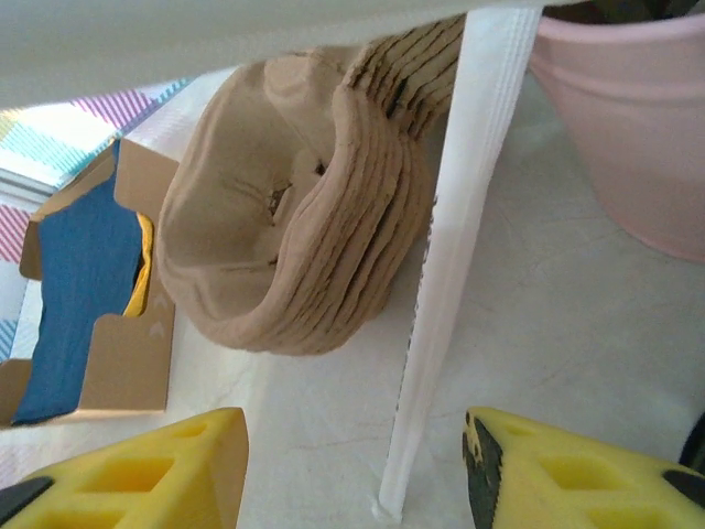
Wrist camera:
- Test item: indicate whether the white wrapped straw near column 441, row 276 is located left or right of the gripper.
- right
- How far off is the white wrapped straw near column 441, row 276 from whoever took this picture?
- ~9.5 centimeters
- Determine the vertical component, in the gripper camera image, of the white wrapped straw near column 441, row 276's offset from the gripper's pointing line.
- 2.8 centimeters up
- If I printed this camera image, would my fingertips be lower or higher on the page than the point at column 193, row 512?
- higher
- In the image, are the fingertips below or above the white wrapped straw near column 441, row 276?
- below
